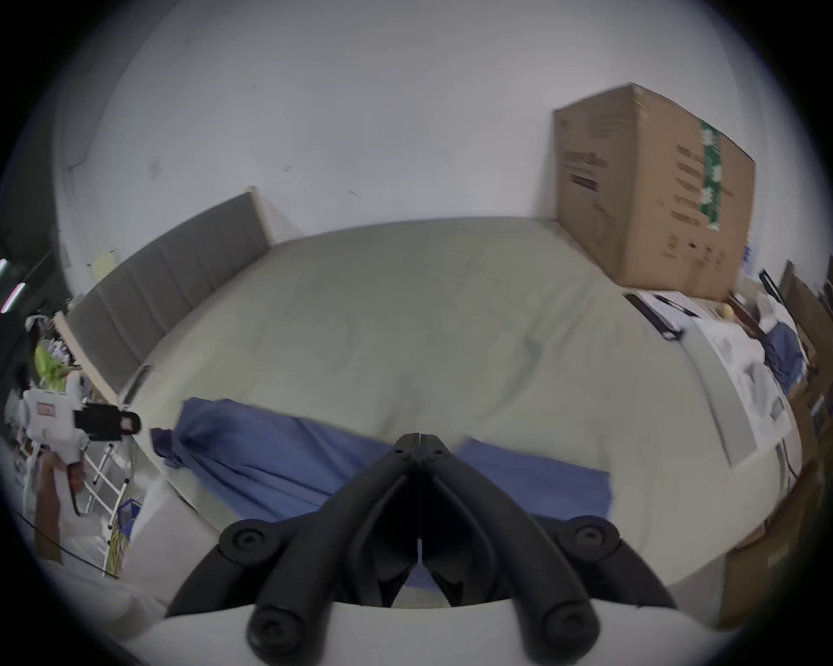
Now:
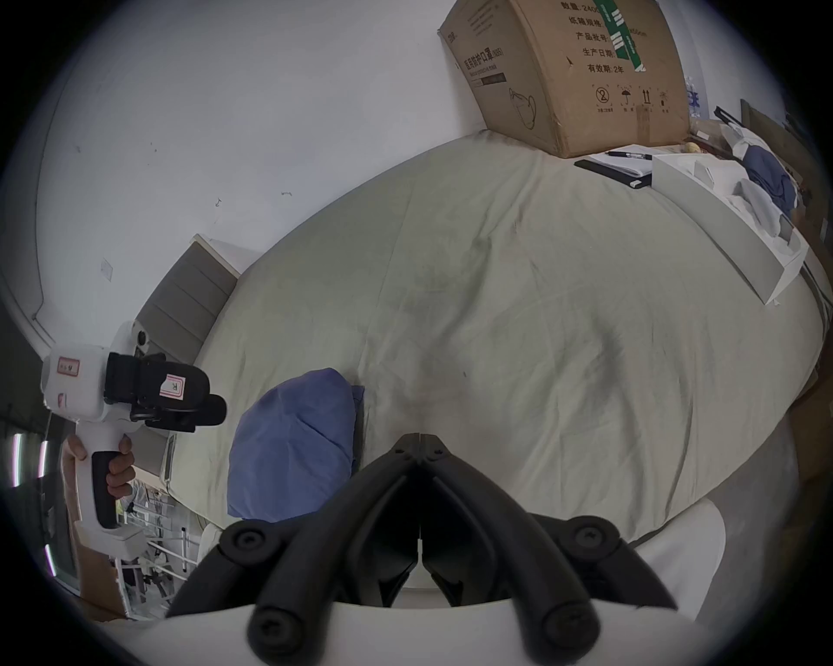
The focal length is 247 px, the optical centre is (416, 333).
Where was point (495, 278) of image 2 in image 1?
[535, 382]
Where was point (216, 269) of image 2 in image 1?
[255, 228]
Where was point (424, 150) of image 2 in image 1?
[494, 214]
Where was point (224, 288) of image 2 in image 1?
[255, 249]
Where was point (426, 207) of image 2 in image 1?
[488, 280]
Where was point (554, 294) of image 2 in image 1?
[577, 416]
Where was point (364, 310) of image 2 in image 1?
[408, 358]
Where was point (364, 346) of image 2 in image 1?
[402, 394]
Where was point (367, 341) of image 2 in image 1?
[405, 391]
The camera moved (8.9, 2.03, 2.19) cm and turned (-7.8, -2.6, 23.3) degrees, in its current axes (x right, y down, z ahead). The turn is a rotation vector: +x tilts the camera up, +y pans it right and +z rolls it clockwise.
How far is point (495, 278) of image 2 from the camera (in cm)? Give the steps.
Same point in image 1: (535, 382)
Lens distortion: too large to triangulate
Depth ≈ 28.5 cm
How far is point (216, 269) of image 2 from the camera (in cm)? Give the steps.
Same point in image 1: (255, 228)
Lens distortion: too large to triangulate
Depth ≈ 103.9 cm
